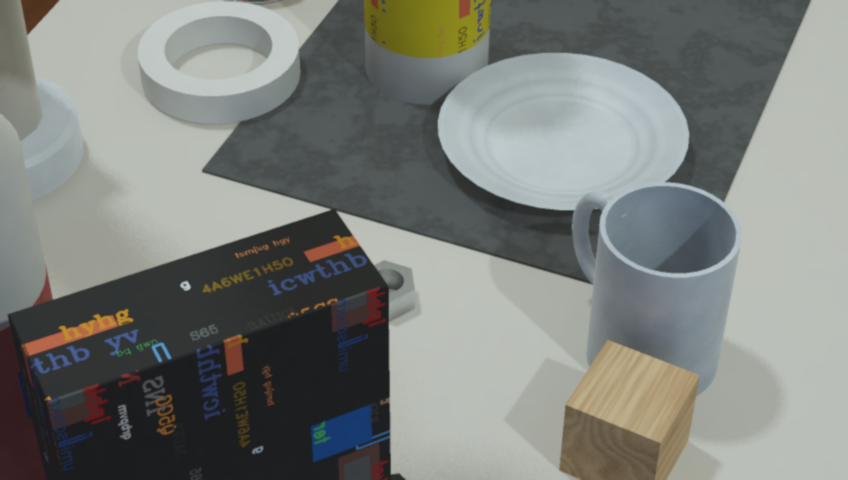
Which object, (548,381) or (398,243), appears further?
(398,243)

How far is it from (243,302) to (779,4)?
661 millimetres

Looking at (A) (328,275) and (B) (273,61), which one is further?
(B) (273,61)

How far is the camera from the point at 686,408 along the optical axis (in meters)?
0.887

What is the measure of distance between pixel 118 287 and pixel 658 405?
307mm

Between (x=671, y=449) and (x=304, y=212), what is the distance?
307mm

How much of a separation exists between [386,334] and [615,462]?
0.645 feet

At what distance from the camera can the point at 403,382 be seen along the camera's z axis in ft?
3.143

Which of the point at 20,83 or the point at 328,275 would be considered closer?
the point at 328,275

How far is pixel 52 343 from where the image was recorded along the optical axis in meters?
0.698

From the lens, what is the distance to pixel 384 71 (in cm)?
114.3

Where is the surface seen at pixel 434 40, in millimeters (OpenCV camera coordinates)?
(7, -135, 1111)

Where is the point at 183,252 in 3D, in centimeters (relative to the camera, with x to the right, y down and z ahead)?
(-15.2, 0.8, 103.9)

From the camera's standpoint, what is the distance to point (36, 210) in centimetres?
106.7

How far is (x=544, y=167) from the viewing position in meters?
1.092

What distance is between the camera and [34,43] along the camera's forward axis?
1202 millimetres

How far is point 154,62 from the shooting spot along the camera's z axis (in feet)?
3.746
